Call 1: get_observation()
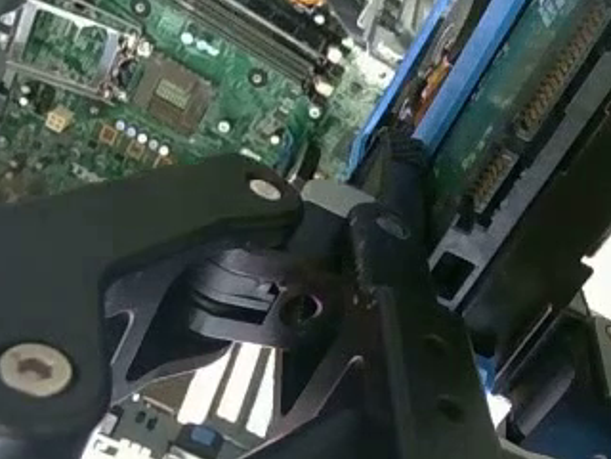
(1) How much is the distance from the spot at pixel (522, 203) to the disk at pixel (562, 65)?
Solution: I'd say 0.022 m.
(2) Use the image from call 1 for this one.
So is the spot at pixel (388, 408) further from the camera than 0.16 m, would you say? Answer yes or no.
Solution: No.
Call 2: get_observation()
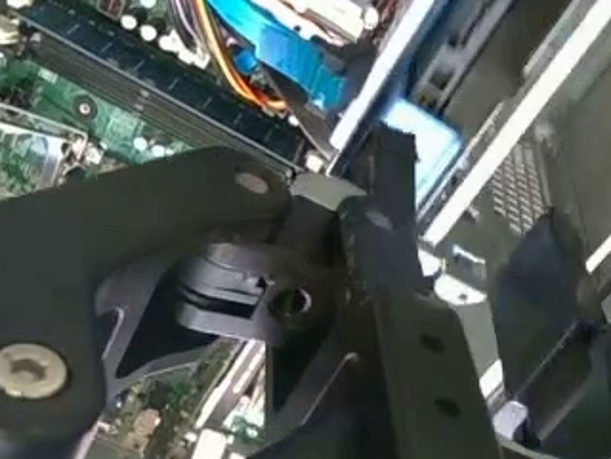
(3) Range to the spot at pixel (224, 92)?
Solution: 0.351 m.
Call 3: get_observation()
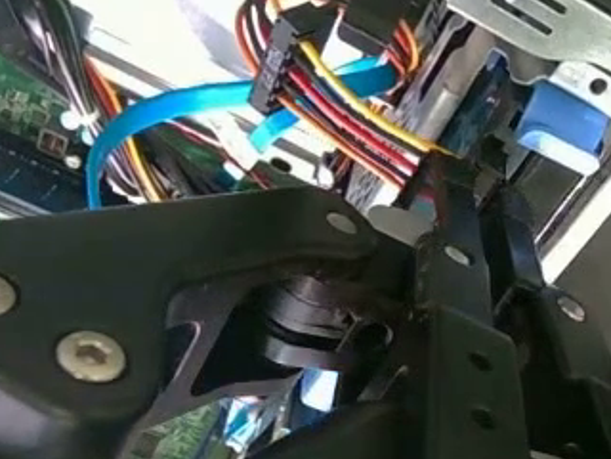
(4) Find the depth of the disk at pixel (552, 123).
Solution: Somewhere near 0.140 m.
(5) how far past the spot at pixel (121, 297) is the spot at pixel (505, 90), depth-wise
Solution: The spot at pixel (505, 90) is farther by 0.067 m.
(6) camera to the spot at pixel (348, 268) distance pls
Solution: The depth is 0.110 m.
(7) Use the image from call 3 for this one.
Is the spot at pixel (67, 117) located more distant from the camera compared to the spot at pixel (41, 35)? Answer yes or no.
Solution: Yes.
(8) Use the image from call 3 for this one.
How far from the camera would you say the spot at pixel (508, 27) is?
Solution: Somewhere near 0.123 m.
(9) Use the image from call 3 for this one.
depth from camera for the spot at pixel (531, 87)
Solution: 0.144 m.
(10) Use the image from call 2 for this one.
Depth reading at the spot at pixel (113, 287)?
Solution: Close to 0.086 m.
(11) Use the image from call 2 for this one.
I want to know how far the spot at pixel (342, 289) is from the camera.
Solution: Estimated at 0.105 m.
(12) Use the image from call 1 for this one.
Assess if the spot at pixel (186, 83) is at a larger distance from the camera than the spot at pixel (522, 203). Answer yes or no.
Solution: Yes.
